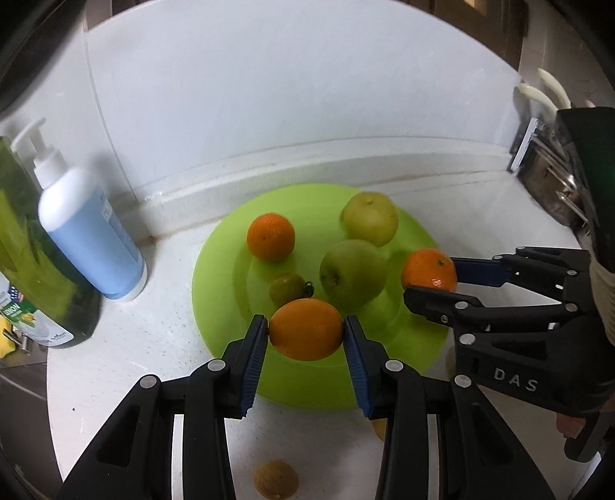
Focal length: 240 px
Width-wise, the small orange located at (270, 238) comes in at 4.0 centimeters.
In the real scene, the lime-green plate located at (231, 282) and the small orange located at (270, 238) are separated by 4.7 centimeters, point to point.
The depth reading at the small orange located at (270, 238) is 18.4 centimeters.
